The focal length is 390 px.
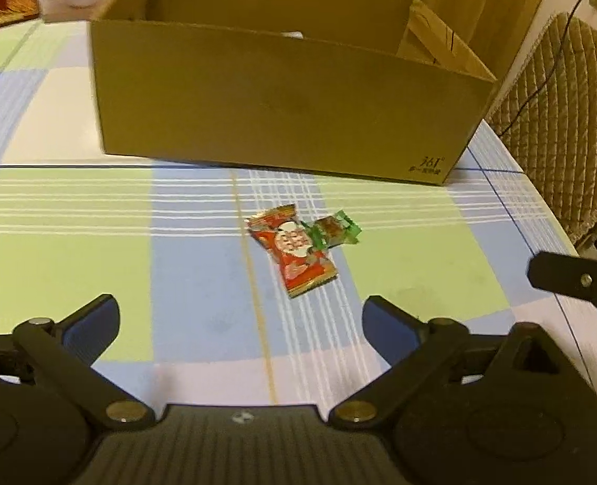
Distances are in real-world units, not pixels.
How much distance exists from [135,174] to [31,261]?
0.12 meters

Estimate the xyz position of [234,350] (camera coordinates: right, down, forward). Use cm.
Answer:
(-3.9, 6.9, 24.0)

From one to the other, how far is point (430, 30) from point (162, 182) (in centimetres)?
33.6

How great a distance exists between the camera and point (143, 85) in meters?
0.26

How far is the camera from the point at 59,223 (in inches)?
10.13

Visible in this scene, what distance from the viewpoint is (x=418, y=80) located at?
0.28 metres

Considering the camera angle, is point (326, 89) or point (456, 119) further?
point (456, 119)

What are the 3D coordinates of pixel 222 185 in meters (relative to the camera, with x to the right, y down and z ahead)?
(-0.064, -0.048, 0.323)

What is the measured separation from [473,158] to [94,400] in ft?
1.57

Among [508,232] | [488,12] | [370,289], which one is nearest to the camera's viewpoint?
[370,289]

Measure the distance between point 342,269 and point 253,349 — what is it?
3.79 inches

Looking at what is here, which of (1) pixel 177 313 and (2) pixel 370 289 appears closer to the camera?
(1) pixel 177 313

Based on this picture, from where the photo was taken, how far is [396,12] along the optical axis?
0.42 metres

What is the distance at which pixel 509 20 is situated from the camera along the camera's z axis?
0.78m

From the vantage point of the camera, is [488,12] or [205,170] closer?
[205,170]

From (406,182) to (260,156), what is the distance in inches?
6.01

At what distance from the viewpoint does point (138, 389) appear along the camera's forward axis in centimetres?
20.7

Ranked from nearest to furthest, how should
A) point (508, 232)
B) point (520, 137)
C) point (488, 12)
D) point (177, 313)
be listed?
point (177, 313), point (508, 232), point (488, 12), point (520, 137)

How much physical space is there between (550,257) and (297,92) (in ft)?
0.68

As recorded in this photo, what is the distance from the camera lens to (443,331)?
9.6cm

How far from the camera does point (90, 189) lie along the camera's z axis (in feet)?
0.93

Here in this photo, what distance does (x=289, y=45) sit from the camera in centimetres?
24.5

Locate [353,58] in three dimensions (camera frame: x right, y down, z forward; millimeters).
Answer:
(43, -131, 259)
